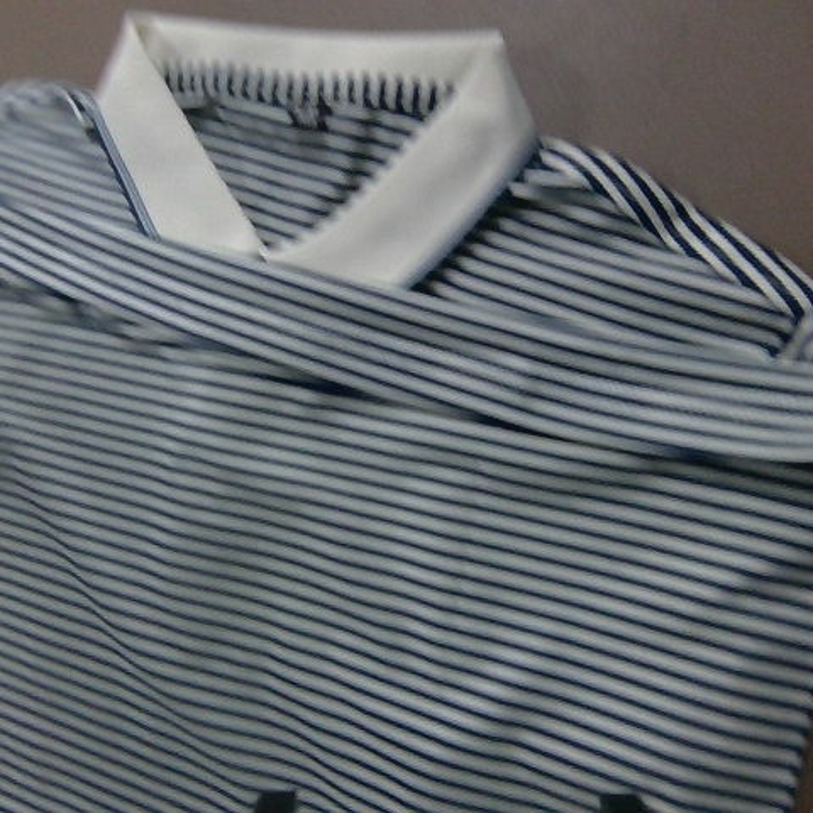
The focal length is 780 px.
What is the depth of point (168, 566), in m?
0.323
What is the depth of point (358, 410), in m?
0.306
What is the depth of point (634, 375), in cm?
27.6
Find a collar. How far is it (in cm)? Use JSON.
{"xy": [415, 210], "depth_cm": 30.5}
